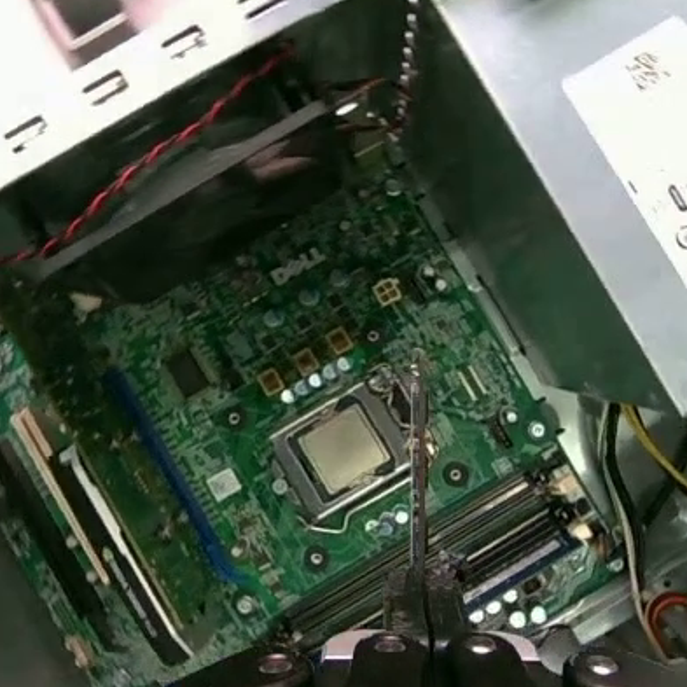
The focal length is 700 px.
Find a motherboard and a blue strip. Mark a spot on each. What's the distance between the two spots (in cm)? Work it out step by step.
Motherboard: at (184, 460), depth ≈ 32.3 cm
Blue strip: at (114, 378), depth ≈ 31.7 cm
Difference across the image ≈ 4.9 cm
Depth difference = 32.3 - 31.7 = 0.6 cm
Total distance = sqrt(difference across the image^2 + depth difference^2) = sqrt(4.9^2 + 0.6^2) = 4.9 cm
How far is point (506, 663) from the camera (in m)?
0.110
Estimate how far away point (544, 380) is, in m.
0.324
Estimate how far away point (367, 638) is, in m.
0.121
